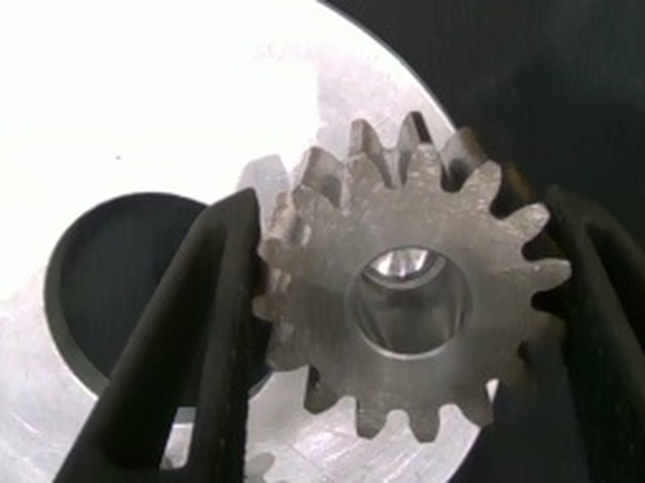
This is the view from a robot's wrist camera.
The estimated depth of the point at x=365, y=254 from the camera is 10 cm.
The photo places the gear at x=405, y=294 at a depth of 11 cm.
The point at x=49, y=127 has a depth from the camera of 16 cm.
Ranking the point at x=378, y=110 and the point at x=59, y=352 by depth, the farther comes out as the point at x=59, y=352.
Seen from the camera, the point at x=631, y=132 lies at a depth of 15 cm.
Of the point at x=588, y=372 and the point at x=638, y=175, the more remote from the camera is the point at x=638, y=175.
